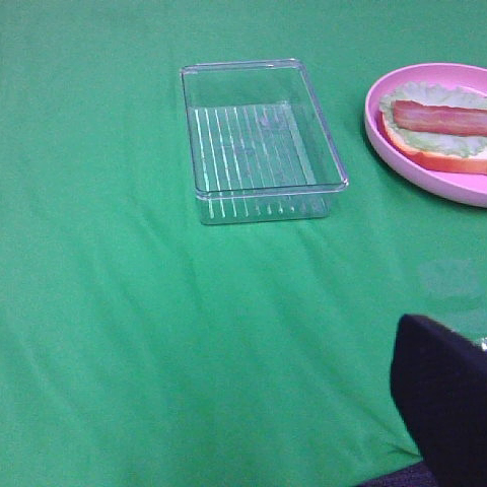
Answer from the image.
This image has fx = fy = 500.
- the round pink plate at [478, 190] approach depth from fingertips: 326 mm.
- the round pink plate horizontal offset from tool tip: Right 261 mm.
